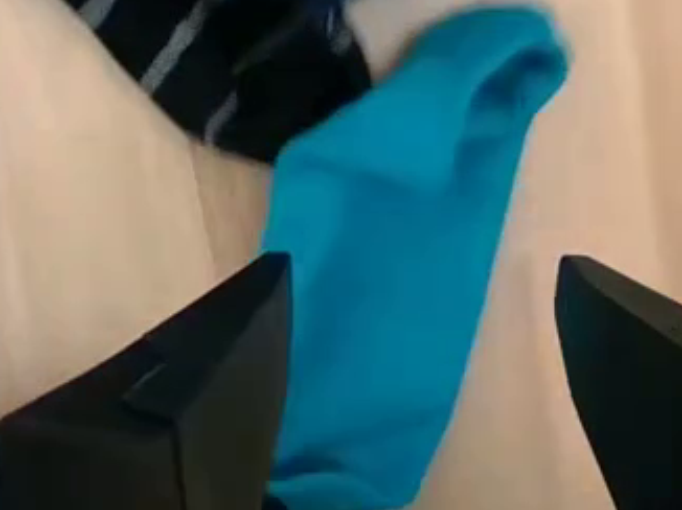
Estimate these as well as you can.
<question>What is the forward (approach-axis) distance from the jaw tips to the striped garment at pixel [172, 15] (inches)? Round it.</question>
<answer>3 in</answer>
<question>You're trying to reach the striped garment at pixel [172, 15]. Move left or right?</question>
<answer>left</answer>
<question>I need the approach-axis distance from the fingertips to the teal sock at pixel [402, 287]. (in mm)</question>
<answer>73 mm</answer>
